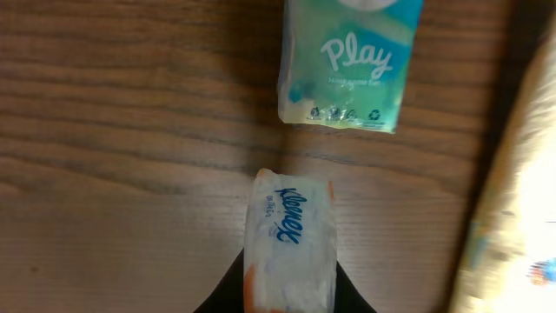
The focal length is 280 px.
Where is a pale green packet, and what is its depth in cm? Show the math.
Pixel: (348, 36)
Endpoints: (283, 55), (407, 66)
Span in the image = sqrt((407 - 283)^2 + (66 - 55)^2) = 124 px
True span: about 5.0 cm
Distance from the camera = focal length * true span / span in the image = 280 * 5.0 / 124 = 11.3 cm
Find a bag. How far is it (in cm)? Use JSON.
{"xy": [300, 279], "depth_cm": 6.6}
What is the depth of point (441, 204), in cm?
16.3
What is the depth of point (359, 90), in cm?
11.3
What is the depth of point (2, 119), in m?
0.150
